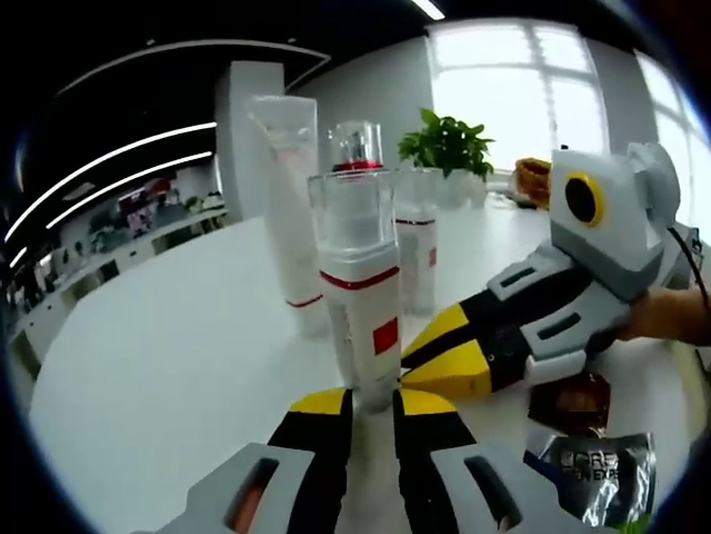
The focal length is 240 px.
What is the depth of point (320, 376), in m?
0.148
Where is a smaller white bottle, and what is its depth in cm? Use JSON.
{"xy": [351, 203], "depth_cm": 7.6}
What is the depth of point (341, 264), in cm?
8.2
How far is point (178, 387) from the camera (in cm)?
12.7
